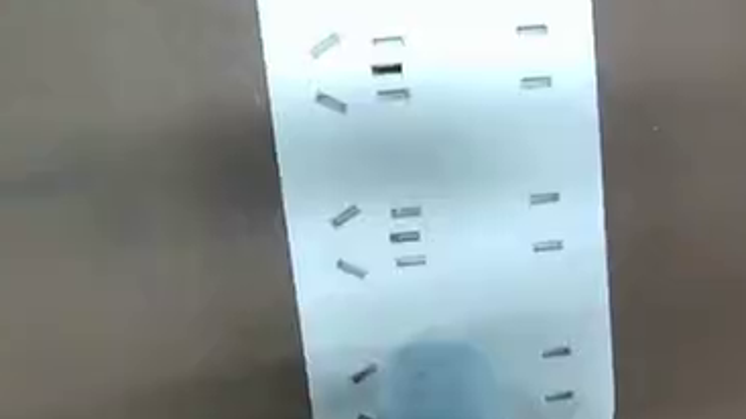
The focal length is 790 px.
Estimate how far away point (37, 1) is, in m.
0.20
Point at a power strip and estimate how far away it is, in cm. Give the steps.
Pixel: (423, 68)
Edge pixels: (268, 91), (594, 70)
Span in the image = √((594 - 268)² + (91 - 70)²) = 327 px
True span ≈ 8.0 cm
Distance = focal length · true span / span in the image = 790 · 8.0 / 327 = 19.3 cm
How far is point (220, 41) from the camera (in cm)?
20.3
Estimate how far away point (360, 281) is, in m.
0.20
